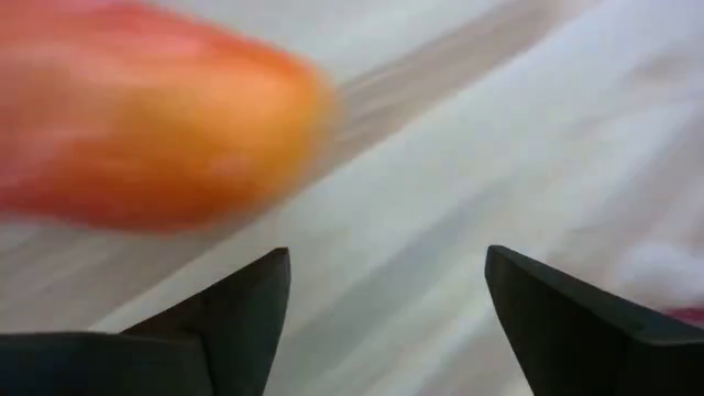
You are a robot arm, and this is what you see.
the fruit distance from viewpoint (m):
0.124
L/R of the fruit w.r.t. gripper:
left
